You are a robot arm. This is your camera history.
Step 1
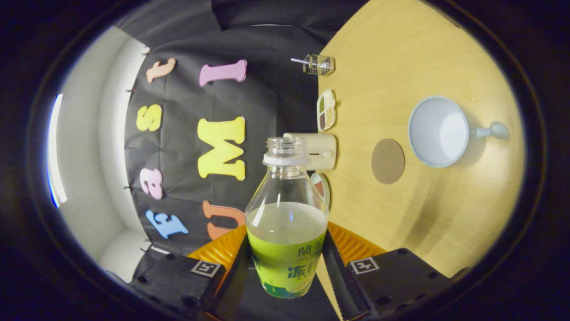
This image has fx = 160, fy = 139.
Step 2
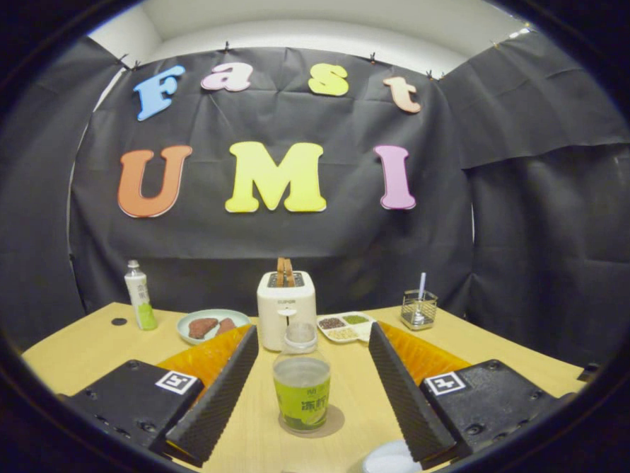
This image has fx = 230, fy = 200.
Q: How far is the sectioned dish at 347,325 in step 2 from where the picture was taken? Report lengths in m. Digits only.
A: 0.530
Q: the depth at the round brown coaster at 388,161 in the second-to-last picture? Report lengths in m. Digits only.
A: 0.250
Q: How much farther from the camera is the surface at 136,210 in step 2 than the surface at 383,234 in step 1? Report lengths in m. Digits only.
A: 0.351
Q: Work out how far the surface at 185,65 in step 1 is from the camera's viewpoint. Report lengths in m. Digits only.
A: 0.659
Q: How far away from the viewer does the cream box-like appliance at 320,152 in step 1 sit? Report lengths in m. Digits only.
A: 0.464
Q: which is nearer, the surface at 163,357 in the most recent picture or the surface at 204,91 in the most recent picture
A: surface at 163,357 in the most recent picture
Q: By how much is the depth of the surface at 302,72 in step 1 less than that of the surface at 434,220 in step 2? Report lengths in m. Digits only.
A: 0.143
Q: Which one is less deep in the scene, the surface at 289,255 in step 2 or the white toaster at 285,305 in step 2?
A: white toaster at 285,305 in step 2
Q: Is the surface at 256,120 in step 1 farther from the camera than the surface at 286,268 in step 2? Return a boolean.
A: true
